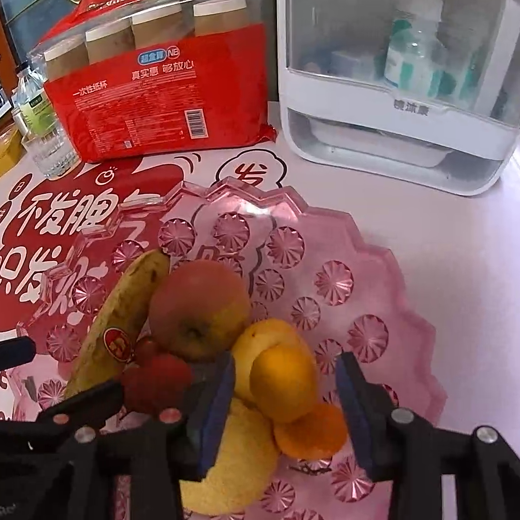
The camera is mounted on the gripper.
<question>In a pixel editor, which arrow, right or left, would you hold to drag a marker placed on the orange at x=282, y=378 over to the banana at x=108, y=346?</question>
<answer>Left</answer>
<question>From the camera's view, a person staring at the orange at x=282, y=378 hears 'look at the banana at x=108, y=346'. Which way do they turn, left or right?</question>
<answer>Left</answer>
